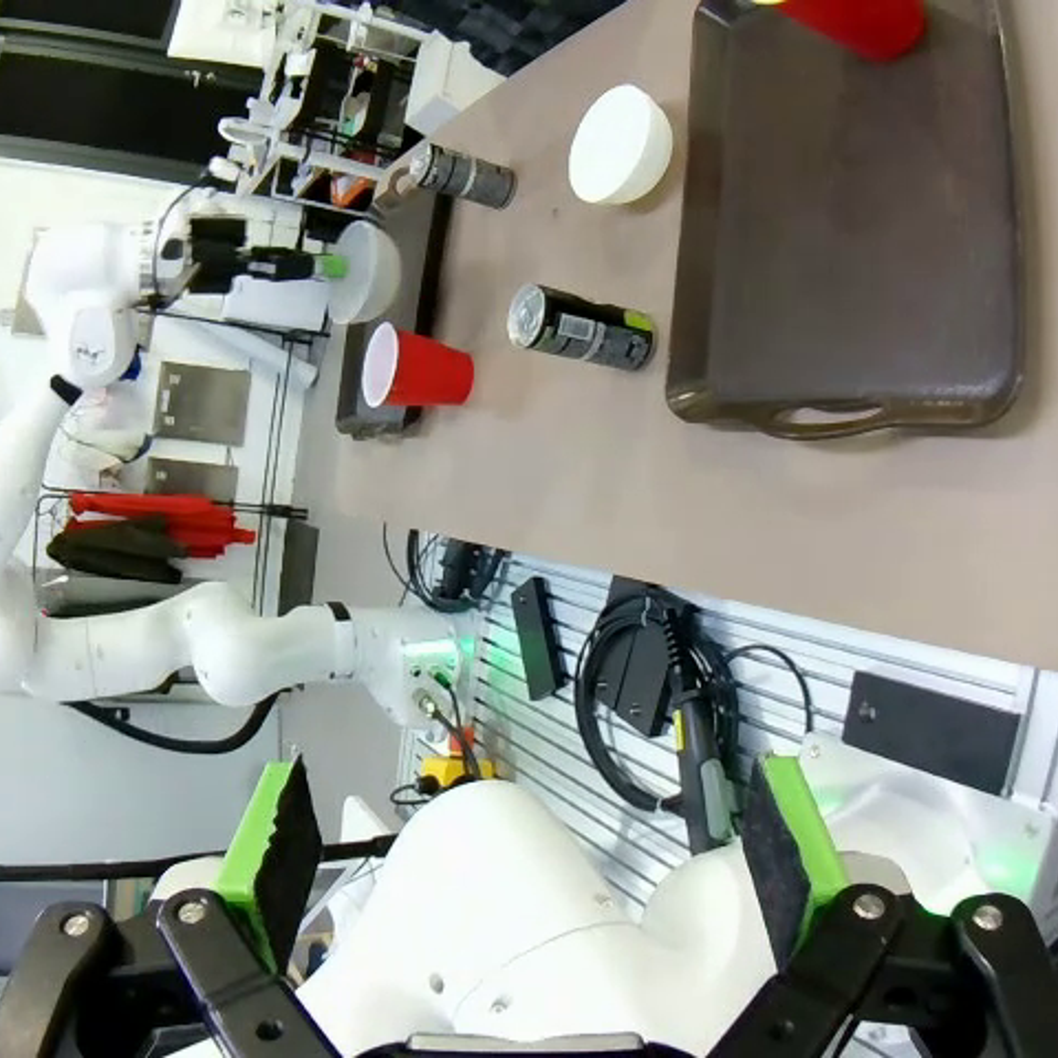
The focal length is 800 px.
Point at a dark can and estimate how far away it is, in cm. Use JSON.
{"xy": [549, 320], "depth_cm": 58.7}
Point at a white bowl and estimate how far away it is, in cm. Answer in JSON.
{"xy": [620, 155], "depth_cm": 61.6}
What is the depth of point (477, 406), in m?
0.911
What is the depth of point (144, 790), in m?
4.233
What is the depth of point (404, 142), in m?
2.996
